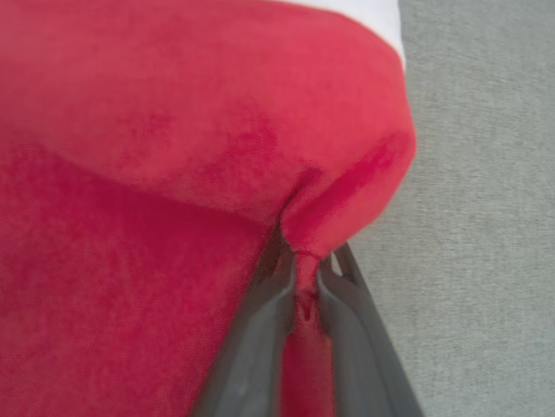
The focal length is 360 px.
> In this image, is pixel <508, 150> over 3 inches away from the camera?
Yep.
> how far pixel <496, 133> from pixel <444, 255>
Approximately 2.8 inches.
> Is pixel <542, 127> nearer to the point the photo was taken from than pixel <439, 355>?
Nope.
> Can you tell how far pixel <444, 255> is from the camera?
Approximately 6.2 inches.
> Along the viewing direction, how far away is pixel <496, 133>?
Approximately 6.7 inches.
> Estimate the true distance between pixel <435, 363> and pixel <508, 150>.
Approximately 4.4 inches.
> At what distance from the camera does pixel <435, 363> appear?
Approximately 6.1 inches.
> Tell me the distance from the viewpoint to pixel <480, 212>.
Approximately 6.5 inches.
